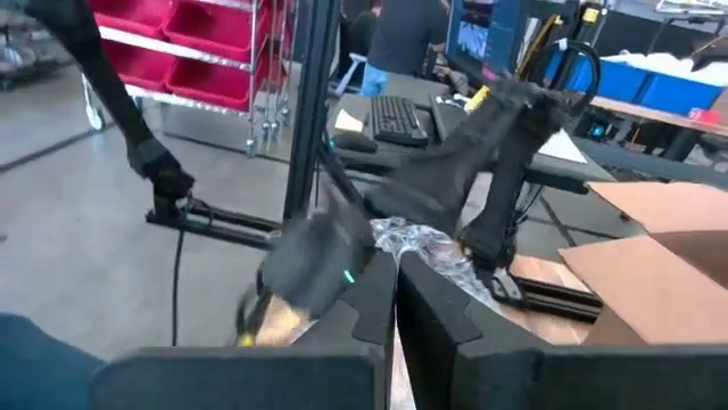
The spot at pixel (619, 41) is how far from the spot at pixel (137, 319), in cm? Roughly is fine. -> It's about 280 centimeters.
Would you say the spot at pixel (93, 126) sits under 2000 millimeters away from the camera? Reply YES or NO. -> NO.
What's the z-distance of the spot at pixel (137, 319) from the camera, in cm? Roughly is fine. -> It's about 133 centimeters away.
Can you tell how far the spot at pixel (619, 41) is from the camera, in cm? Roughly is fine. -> 213 centimeters.
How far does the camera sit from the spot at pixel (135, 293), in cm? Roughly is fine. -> 142 centimeters or so.
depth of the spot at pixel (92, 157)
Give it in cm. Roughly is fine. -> The camera is 218 centimeters from the spot at pixel (92, 157).
